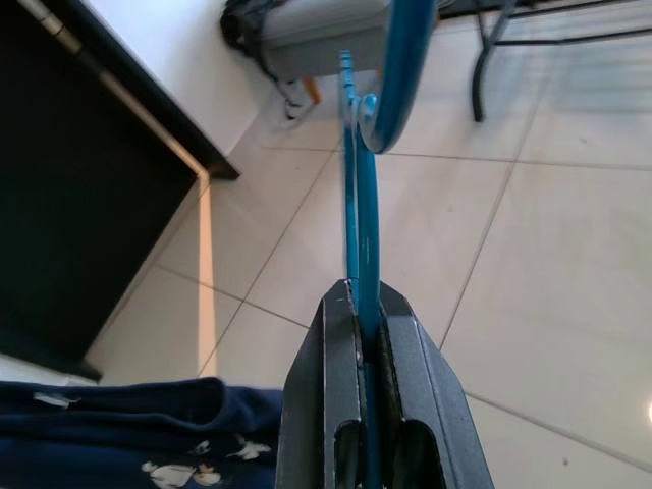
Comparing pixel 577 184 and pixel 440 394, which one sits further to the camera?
pixel 577 184

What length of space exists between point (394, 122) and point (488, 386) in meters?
0.79

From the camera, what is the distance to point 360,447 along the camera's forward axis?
6.4cm

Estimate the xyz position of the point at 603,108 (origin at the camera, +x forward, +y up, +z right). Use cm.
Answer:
(91.6, 29.3, 62.0)

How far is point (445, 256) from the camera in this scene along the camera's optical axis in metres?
0.90

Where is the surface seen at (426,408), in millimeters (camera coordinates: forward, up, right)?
(65, -27, 16)

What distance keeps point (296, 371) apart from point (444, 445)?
0.03 meters

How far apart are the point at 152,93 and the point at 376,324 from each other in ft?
3.96

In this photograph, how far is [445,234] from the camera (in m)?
0.92

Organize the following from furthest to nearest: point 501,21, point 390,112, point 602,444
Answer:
point 501,21 > point 602,444 > point 390,112

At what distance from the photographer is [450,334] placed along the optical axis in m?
0.81

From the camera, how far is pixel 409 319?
0.265 ft

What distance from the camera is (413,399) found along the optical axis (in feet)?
0.22

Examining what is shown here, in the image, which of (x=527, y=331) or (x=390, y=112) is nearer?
(x=390, y=112)

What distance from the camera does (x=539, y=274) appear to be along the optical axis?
80.6 centimetres

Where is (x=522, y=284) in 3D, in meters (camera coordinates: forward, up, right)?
(0.809, -0.089, 0.386)

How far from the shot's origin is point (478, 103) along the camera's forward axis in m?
0.98

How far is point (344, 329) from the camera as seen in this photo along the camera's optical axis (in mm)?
77

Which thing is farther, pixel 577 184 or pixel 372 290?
pixel 577 184

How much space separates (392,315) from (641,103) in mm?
1090

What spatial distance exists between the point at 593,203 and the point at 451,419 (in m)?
0.93

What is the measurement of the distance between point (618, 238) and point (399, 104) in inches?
35.75

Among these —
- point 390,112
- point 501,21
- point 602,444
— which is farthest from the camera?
point 501,21
